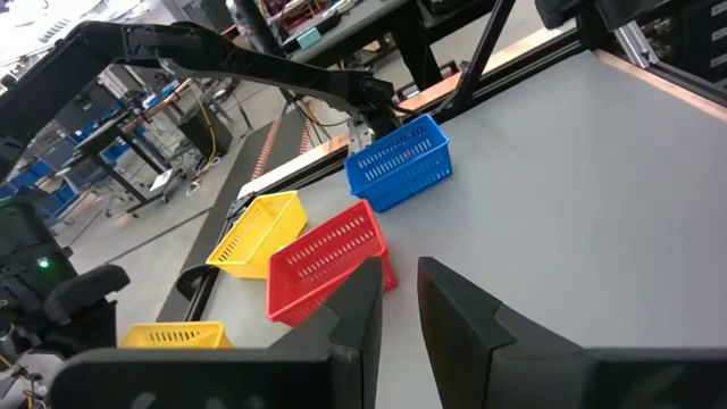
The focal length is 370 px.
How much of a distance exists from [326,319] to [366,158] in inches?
22.69

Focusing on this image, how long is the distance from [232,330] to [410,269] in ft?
0.966

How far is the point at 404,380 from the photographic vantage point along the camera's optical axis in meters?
0.361

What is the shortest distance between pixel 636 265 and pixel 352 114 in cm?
46.5

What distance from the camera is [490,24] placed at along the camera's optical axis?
0.602 metres

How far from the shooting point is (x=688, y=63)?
0.596 metres

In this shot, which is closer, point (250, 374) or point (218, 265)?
point (250, 374)

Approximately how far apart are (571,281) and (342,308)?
0.338 m

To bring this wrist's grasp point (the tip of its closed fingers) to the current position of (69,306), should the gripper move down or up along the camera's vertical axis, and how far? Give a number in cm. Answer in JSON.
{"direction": "down", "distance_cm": 7.6}

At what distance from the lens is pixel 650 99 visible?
46.2 cm

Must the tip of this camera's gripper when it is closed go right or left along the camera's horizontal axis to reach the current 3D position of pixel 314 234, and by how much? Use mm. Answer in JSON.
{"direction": "left", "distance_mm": 83}

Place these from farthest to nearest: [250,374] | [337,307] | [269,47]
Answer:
[269,47]
[337,307]
[250,374]

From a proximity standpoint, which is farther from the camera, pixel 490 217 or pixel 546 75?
pixel 546 75

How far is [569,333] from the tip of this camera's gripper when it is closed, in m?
0.272

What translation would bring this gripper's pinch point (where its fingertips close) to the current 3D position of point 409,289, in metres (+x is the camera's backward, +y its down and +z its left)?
(-0.327, 0.077, -0.040)

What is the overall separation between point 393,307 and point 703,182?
0.332 m

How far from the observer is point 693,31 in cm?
56.9

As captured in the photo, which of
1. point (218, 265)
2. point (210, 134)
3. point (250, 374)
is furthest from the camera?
point (210, 134)

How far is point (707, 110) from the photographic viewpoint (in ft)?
1.316

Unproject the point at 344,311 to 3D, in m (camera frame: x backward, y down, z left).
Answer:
(-0.071, 0.020, 0.004)

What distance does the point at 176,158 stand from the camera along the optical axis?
178.72 inches

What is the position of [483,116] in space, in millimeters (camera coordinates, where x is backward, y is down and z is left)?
(-636, -159, -201)

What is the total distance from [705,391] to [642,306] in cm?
33.0

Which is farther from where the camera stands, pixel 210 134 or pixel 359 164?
pixel 210 134

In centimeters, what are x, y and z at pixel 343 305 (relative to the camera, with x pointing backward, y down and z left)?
(-7.4, 1.9, 0.5)

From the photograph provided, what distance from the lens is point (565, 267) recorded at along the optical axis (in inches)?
14.02

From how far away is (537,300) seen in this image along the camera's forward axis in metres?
0.345
